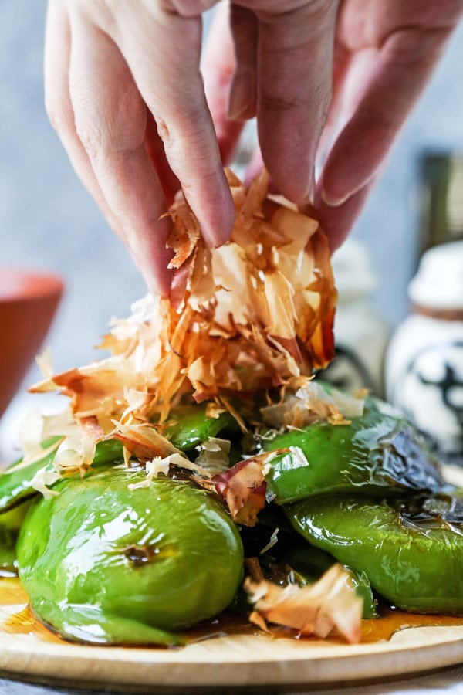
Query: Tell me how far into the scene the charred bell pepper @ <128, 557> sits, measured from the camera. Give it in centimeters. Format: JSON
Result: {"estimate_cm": 31.1}
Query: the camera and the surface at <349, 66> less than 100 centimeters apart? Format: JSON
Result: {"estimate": true}
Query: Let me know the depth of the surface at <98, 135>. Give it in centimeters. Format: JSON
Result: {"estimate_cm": 33.6}
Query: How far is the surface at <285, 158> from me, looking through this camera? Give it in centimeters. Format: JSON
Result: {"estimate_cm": 36.5}
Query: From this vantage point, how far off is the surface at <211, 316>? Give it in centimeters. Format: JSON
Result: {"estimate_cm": 37.6}
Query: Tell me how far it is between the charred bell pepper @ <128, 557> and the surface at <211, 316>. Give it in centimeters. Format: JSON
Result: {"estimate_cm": 9.3}
